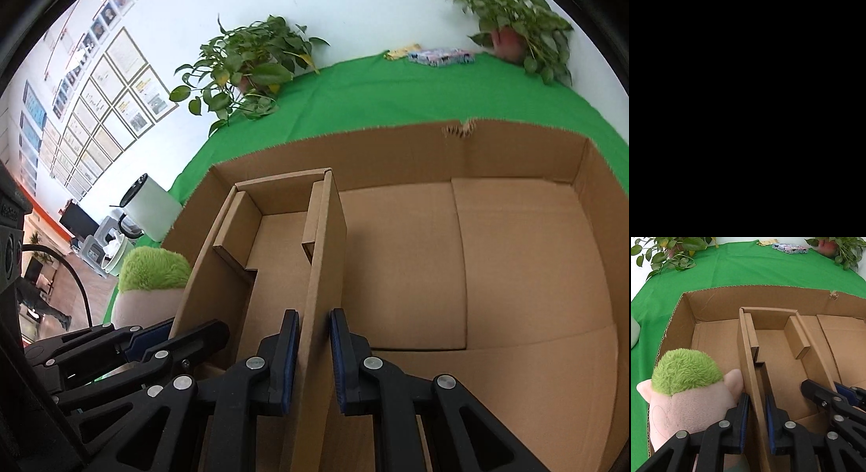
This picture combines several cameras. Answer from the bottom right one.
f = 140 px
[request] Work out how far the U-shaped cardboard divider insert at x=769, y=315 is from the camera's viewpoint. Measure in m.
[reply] 0.183 metres
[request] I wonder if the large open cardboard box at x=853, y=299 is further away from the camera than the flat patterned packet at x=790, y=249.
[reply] no
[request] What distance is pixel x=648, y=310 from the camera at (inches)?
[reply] 12.5 inches
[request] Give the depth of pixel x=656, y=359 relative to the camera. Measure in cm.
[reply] 13.4 centimetres
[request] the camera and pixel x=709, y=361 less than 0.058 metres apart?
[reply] no
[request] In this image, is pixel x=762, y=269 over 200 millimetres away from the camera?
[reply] yes
